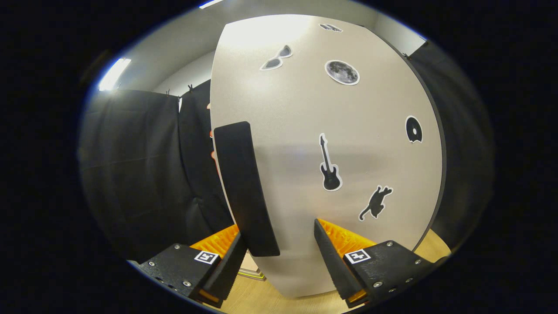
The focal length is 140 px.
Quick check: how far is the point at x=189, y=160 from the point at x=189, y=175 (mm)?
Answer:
I get 129 mm.
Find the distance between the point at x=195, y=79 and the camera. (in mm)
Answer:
It's roughly 867 mm from the lens.
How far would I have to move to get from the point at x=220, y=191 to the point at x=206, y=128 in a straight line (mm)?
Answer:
Close to 481 mm.
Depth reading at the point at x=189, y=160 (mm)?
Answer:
I'd estimate 868 mm.
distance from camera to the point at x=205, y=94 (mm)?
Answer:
It's roughly 833 mm from the lens.
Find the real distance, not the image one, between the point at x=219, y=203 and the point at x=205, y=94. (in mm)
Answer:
About 905 mm, straight-line.
